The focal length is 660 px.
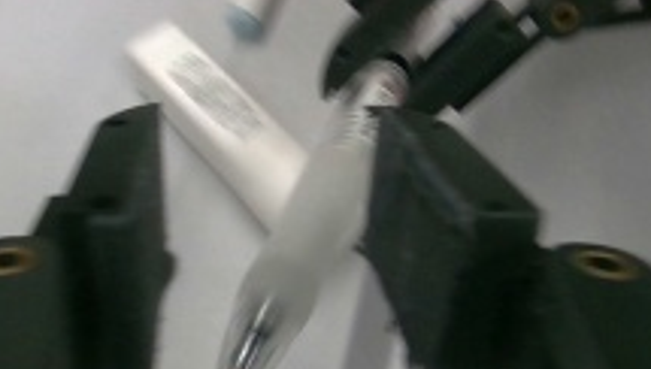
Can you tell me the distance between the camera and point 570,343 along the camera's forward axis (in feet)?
0.24

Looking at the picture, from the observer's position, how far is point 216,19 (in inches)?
9.25

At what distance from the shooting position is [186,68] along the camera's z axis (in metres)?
0.20

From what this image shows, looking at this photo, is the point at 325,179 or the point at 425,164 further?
the point at 325,179

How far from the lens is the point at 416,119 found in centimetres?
10.8

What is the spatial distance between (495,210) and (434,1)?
0.07 meters

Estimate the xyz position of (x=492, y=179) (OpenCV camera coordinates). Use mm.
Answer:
(21, 0, 91)

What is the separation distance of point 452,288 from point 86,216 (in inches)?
1.85

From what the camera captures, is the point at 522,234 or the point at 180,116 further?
the point at 180,116

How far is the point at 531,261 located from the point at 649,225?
14.2cm

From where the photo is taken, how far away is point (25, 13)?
229 mm

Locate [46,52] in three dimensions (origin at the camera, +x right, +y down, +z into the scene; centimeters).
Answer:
(-9.7, -4.6, 22.1)

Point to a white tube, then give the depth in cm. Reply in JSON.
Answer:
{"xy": [219, 119], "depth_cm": 18.8}

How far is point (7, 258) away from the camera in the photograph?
76 mm

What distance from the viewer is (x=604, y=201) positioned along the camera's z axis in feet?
0.70

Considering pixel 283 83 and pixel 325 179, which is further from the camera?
pixel 283 83

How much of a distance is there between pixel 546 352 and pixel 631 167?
158 millimetres

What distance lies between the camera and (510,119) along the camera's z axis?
0.22m
